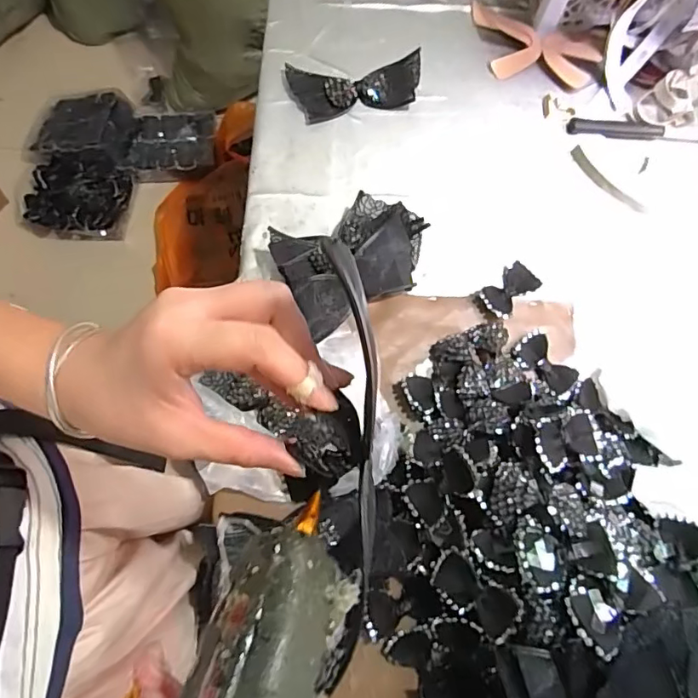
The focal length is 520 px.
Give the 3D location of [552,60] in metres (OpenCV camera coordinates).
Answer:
(0.316, -0.454, 0.816)

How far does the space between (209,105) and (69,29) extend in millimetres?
543

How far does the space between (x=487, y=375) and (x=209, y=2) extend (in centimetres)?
118.3

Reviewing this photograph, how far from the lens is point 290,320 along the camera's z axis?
0.230 m

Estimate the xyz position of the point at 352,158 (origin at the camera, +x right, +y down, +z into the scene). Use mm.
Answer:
(4, -285, 767)

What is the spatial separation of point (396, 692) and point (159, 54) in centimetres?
171.1

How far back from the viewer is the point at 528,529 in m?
0.549

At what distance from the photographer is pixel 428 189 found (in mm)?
759

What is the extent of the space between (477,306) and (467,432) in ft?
0.628

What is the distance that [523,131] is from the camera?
79.5 centimetres

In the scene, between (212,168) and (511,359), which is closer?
(511,359)

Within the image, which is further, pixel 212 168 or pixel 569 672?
pixel 212 168

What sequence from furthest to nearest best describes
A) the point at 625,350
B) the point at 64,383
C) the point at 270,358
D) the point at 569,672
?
the point at 625,350 > the point at 569,672 > the point at 64,383 > the point at 270,358

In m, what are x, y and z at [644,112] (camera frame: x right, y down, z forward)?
(0.452, -0.365, 0.813)

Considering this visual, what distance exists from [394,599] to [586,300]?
465 mm

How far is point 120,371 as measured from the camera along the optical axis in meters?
0.233

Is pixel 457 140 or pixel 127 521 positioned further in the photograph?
pixel 457 140

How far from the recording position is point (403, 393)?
687 mm

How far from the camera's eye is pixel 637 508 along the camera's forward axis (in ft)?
2.014

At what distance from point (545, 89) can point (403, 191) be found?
282mm

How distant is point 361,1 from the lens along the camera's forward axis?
82.8 cm

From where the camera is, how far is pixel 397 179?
76.2cm

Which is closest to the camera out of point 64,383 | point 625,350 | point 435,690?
point 64,383
